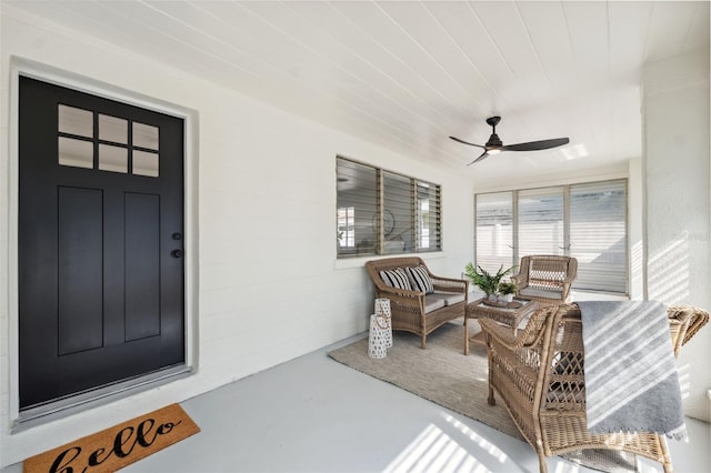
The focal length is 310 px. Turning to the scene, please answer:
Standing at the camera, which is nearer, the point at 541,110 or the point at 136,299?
the point at 136,299

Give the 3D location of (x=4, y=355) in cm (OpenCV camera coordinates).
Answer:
(-191, 65, 169)

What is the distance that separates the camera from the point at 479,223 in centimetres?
716

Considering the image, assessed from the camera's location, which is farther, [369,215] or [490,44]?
[369,215]

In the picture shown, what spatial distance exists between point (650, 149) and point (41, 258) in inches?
159

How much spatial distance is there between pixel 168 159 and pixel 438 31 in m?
2.14

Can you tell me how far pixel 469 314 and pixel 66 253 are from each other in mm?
3313

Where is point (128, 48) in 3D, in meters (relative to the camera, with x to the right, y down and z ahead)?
(-1.52, -1.26, 2.09)

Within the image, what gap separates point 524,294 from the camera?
4.23m

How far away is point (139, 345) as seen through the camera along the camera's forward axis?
226 centimetres

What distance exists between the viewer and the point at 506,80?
8.27 feet

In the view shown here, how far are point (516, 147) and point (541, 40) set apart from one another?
1.30m

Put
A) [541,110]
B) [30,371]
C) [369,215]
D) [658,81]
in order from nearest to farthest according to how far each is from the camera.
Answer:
[30,371]
[658,81]
[541,110]
[369,215]

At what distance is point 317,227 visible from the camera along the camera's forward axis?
3453mm

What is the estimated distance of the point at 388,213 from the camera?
4598 millimetres

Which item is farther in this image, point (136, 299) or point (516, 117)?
point (516, 117)

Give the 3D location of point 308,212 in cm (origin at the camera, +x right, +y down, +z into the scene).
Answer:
(-51, -26, 336)

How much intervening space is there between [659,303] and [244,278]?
2687 mm

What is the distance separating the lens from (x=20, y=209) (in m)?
1.83

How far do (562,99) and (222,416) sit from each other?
3.87 meters

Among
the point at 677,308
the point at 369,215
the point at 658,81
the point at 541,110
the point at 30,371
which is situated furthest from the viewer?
the point at 369,215

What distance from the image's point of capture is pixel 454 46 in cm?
206

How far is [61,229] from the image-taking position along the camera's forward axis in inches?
77.1
